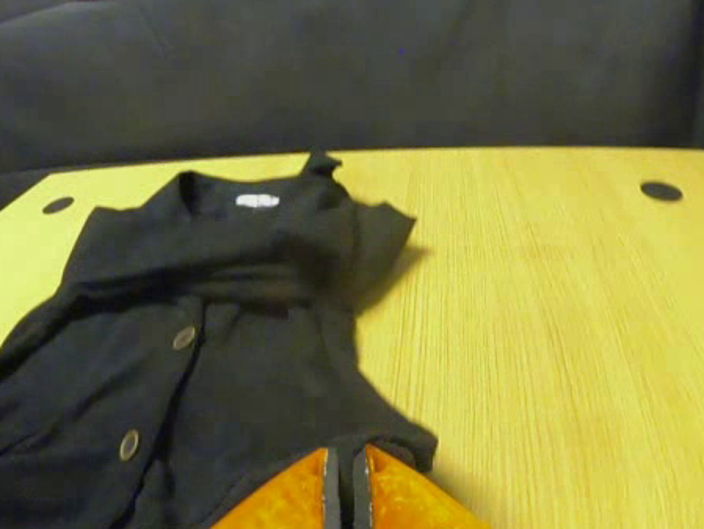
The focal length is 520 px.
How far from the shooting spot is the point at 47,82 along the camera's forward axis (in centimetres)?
79.9

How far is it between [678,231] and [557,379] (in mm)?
268

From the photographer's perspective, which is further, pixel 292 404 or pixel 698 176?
pixel 698 176

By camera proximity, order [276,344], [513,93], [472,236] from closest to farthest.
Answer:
[276,344], [472,236], [513,93]

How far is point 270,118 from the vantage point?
2.645 ft

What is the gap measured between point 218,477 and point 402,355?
0.494 feet

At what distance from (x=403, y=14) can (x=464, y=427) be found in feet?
2.133

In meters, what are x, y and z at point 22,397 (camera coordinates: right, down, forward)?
(-0.236, 0.107, 0.306)

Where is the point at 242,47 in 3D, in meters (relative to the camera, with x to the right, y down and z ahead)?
(-0.167, -0.389, 0.739)

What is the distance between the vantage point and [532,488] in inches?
9.32

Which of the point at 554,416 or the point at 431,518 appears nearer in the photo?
the point at 431,518

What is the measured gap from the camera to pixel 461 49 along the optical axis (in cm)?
68.9

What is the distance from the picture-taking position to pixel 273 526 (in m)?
0.097

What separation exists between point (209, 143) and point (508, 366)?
703 mm

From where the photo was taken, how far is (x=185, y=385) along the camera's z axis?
31.5cm

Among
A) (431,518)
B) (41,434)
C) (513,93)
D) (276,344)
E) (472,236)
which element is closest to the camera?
(431,518)

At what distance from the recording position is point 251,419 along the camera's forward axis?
0.292 m

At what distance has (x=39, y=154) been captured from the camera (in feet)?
2.924

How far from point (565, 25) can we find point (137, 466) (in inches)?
30.57

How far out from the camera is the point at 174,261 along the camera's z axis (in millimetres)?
383

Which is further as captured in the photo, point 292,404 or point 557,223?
point 557,223

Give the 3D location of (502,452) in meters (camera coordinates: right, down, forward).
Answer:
(0.085, 0.117, 0.261)

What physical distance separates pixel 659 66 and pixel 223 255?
701 mm
